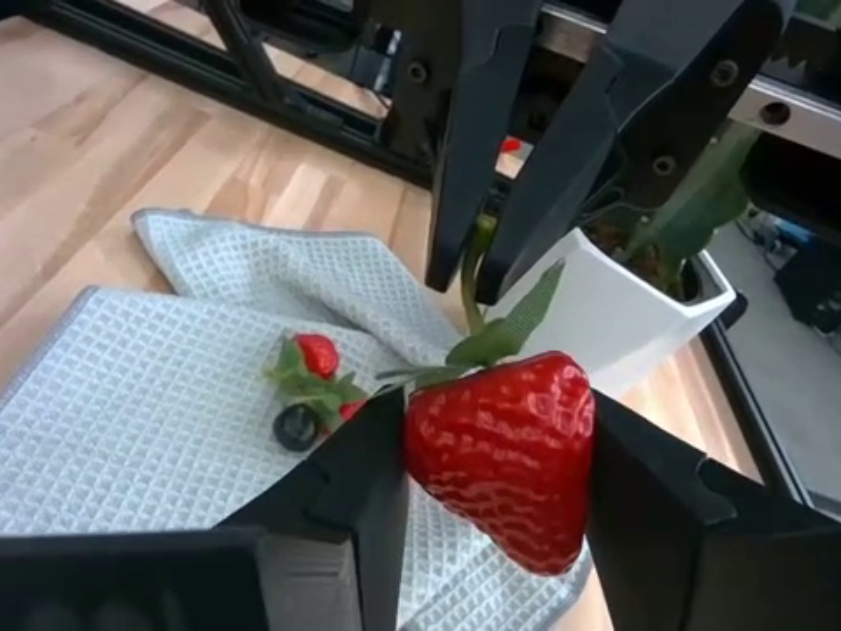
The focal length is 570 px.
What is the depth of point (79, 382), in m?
0.281
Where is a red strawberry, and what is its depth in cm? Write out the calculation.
Location: (498, 453)
Edges: (500, 365), (500, 547)
Apparent size = 547 - 365 = 182 px
True size: about 2.9 cm
Depth = focal length * true size / apparent size = 570 * 2.9 / 182 = 9.1 cm
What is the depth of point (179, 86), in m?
0.532
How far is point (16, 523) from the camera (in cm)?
23.0
